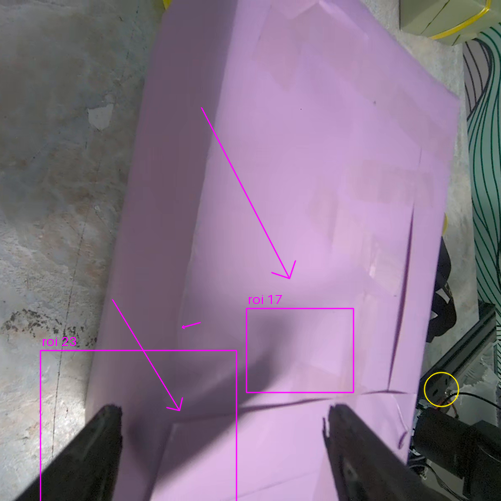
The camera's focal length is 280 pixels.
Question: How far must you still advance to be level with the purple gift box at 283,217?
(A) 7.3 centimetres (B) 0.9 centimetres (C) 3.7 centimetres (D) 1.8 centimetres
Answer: (C)

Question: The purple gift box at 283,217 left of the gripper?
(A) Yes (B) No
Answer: (B)

